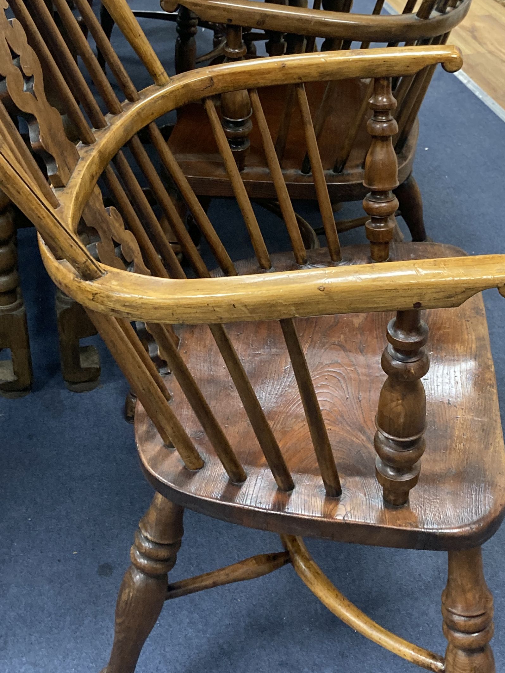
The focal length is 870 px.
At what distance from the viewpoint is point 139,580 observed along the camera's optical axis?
100cm

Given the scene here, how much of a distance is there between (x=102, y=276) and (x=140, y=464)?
33 cm

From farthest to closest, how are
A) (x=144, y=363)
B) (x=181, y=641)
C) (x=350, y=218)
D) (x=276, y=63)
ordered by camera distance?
(x=350, y=218) > (x=181, y=641) > (x=276, y=63) > (x=144, y=363)

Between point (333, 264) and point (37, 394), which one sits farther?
point (37, 394)

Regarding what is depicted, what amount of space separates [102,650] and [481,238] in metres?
1.21

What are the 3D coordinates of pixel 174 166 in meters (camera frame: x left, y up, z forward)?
(0.10, 0.21, 1.06)

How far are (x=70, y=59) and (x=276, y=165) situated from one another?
0.89 ft

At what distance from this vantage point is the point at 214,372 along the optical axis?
103 cm

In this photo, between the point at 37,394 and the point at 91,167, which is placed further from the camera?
the point at 37,394

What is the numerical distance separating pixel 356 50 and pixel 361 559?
29.5 inches

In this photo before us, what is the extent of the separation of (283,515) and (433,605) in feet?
1.78

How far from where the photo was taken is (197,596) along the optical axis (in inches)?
51.4

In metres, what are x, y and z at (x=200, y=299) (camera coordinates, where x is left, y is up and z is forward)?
(0.04, 0.03, 0.69)

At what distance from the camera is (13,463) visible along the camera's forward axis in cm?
148

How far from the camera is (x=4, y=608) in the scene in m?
1.28

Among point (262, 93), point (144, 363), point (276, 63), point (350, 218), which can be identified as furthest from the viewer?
point (350, 218)

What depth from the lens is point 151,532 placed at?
980mm

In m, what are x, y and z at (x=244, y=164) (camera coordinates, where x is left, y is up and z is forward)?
(0.01, 0.27, 1.34)

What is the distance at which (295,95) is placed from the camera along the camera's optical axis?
123 centimetres

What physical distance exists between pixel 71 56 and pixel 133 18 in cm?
10

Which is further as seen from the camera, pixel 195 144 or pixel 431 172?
pixel 431 172

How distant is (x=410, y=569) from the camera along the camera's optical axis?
133 centimetres

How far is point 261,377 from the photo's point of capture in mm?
1031
